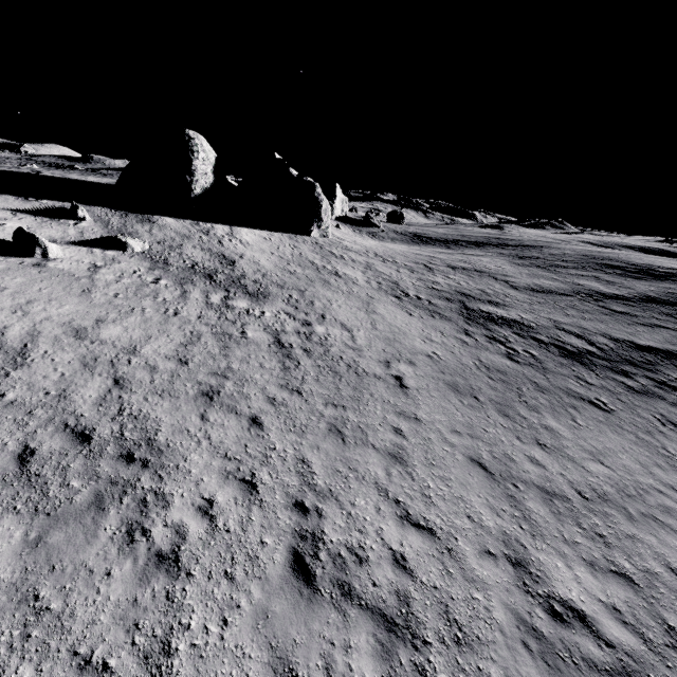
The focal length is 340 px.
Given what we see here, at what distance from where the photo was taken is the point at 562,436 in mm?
11539

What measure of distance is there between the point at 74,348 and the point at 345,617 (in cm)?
1115

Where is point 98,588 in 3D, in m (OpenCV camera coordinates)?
(-3.84, 4.01, 5.43)

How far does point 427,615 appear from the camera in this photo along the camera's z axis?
234 inches

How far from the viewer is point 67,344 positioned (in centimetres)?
1117

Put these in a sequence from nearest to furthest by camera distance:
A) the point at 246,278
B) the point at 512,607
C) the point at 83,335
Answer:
the point at 512,607
the point at 83,335
the point at 246,278

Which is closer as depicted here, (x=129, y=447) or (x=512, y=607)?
(x=512, y=607)

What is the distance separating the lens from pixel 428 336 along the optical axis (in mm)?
18203

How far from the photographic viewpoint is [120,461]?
7.66 m

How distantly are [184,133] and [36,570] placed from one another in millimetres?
31151

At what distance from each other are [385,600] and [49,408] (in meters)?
9.08

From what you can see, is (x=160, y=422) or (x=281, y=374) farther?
(x=281, y=374)

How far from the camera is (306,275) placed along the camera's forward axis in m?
24.4

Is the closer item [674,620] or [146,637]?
[146,637]

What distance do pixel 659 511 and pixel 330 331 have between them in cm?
1283

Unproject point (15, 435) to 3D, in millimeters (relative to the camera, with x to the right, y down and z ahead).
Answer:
(-7362, 2205, 7711)

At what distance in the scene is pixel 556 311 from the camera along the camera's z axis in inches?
1005

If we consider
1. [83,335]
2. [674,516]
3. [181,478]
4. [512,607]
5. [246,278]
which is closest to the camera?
[512,607]

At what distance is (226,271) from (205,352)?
408 inches

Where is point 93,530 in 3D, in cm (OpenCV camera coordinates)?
(-449, 352, 621)

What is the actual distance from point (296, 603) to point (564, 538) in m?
6.26

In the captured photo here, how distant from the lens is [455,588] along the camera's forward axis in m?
6.44

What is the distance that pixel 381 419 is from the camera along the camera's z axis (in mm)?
10969
